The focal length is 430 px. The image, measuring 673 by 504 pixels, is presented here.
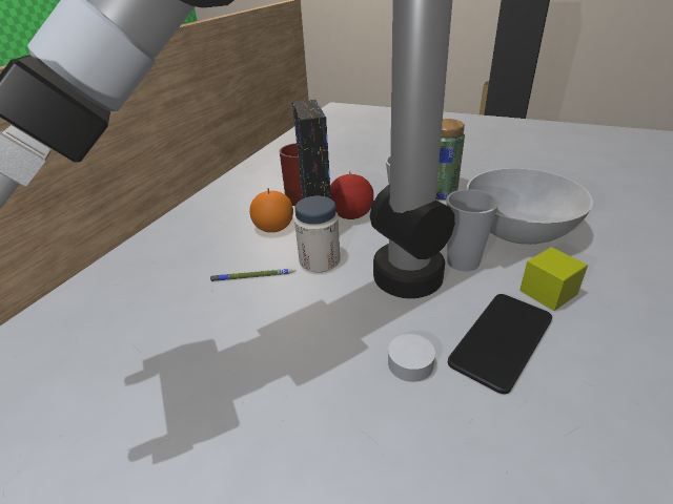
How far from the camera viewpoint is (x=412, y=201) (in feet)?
1.682

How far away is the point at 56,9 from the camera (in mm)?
264

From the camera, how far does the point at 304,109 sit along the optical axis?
2.021 feet

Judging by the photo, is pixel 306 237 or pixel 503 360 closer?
pixel 503 360

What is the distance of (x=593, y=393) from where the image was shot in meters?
0.447

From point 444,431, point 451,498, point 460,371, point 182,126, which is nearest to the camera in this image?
point 451,498

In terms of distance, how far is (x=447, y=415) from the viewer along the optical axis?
0.435m

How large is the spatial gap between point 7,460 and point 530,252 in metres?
0.681

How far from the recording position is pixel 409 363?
1.520ft

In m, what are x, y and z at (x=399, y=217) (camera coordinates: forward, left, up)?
(0.529, -0.076, 0.042)

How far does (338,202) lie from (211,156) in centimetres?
43.8

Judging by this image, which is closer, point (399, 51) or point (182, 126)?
point (399, 51)

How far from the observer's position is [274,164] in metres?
0.965

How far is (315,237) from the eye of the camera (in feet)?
1.946

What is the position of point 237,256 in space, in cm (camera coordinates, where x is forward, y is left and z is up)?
(67.9, 15.5, -0.7)

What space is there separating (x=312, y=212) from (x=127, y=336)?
28.3 centimetres

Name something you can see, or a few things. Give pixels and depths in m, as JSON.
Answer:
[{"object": "cup", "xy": [470, 227], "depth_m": 0.570}, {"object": "bowl", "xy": [533, 204], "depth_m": 0.731}, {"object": "block", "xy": [552, 278], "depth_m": 0.530}, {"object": "box", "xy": [312, 148], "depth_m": 0.607}]

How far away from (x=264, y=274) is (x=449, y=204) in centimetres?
27.7
